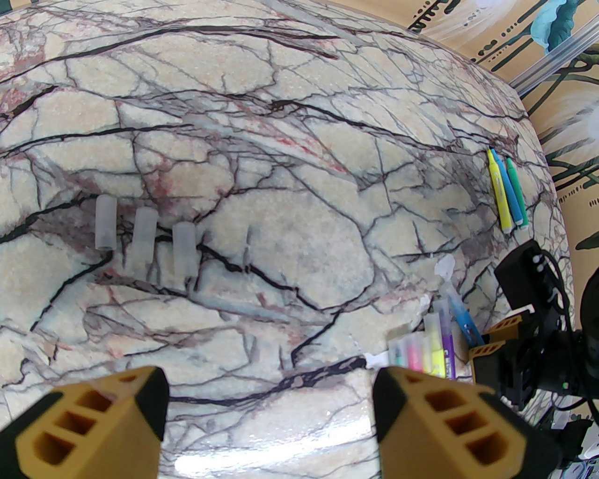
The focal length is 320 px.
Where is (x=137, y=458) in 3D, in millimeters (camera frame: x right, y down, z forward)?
(-36, 61, 59)

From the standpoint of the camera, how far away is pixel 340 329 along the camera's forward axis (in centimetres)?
22.7

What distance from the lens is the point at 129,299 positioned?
0.618ft

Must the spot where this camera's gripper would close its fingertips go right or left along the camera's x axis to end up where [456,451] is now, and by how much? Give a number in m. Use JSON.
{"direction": "right", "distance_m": 0.043}

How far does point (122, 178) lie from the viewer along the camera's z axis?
20.7 centimetres

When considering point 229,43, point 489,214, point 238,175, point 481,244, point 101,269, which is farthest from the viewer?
point 489,214

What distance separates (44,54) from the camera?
20.7cm

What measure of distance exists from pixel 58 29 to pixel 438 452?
418 millimetres

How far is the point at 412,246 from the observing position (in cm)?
26.8

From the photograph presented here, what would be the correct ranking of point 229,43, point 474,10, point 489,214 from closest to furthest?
1. point 229,43
2. point 489,214
3. point 474,10

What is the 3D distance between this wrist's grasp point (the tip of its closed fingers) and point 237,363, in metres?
0.12

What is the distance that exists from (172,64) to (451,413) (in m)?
0.30

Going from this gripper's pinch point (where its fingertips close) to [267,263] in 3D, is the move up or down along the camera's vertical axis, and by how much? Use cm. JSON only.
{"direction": "up", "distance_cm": 2.2}

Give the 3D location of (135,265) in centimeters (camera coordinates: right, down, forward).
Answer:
(-9.1, 2.4, 19.5)

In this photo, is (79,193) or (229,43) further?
(229,43)

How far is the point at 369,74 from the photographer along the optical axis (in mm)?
316

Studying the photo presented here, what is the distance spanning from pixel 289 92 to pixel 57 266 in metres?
0.24

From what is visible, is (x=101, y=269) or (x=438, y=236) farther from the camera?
(x=438, y=236)

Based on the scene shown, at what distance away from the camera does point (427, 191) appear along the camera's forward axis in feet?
0.96

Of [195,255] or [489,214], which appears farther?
[489,214]

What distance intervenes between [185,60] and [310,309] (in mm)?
242

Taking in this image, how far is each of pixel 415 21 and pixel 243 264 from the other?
0.51 m

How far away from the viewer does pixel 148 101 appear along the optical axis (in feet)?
0.75

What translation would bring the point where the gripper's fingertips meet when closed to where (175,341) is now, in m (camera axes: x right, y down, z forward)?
(-0.059, 0.028, 0.099)

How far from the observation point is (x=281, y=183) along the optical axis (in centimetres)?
24.3

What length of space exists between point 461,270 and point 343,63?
260 mm

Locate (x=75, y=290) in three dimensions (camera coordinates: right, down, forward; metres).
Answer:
(-0.133, 0.041, 0.177)
